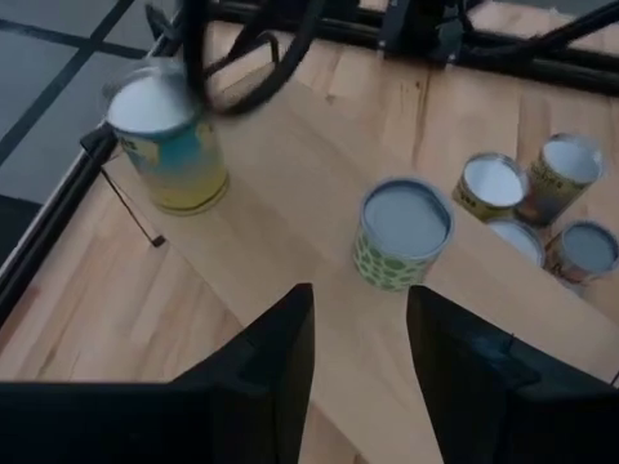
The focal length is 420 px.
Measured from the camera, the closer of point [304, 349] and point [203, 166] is point [304, 349].
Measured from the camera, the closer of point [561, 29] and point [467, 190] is point [467, 190].
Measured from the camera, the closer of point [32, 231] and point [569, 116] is point [32, 231].
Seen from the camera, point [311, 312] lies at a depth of 91mm.
